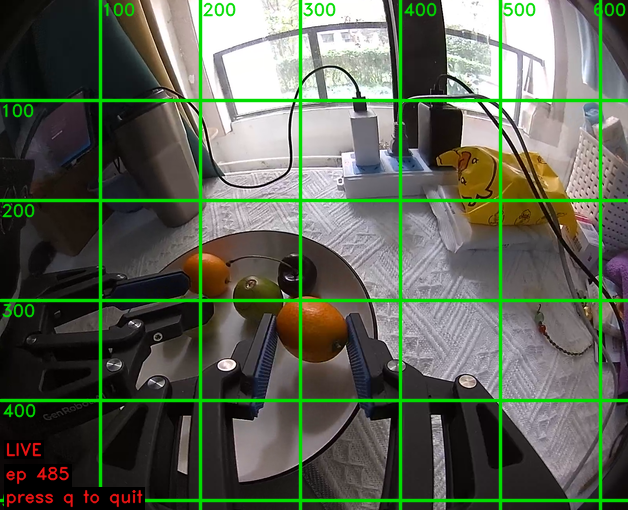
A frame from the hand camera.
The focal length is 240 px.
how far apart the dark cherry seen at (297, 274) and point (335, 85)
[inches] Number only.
70.5
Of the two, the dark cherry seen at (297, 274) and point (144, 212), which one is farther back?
point (144, 212)
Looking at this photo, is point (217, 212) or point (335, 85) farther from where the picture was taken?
point (335, 85)
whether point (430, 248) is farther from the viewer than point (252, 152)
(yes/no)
No
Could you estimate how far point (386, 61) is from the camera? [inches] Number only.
47.3
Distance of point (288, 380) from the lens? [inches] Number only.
4.9
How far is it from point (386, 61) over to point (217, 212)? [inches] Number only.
67.6
